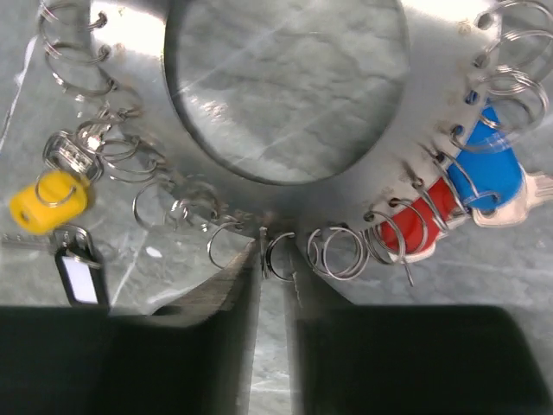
(1) After turning this image a quarter turn counterclockwise, is the blue-tagged key at (494, 172) below or above the red-tagged key at (408, 220)?
[A] above [B] below
Solution: A
(2) Moving the center of a region of interest from the blue-tagged key at (494, 172) over to the red-tagged key at (408, 220), is the horizontal move to the left or right?
[A] right [B] left
Solution: B
(3) If the wrist turned the camera away from the yellow-tagged key at (56, 199), would it be turning right or left?
[A] right [B] left
Solution: A
(4) If the yellow-tagged key at (56, 199) were pushed sideways toward the image's nearest edge, would it go left or right?
[A] left [B] right
Solution: A
